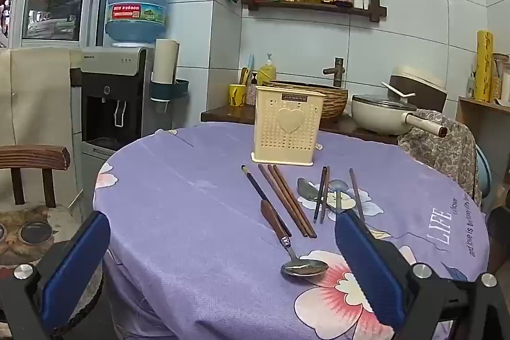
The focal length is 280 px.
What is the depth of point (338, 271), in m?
0.246
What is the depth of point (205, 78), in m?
1.179
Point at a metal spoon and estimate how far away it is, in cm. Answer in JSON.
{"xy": [301, 268], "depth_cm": 24.2}
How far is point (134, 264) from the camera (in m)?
0.257
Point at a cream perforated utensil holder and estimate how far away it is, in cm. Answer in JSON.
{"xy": [285, 113], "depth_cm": 54.9}
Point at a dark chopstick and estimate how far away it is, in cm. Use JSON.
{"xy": [245, 170], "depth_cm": 51.6}
